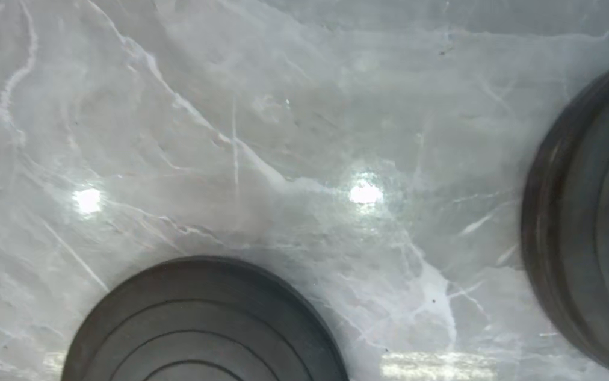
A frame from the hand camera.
(1) I'm wondering how far the spot at pixel (289,241) is from the spot at pixel (314,321). I need it in mm. Leave out the unit.
Solution: 30
(2) How far does the camera sit from the spot at pixel (200,229)? I need it in mm. Leave out the unit.
Solution: 155
(3) Find the depth of the spot at pixel (375,223). I need it in mm. Leave out the unit.
Solution: 156
